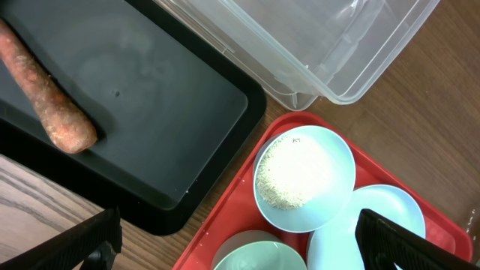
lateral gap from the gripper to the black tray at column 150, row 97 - left: 9.6cm
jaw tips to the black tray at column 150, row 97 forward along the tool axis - 18.0cm
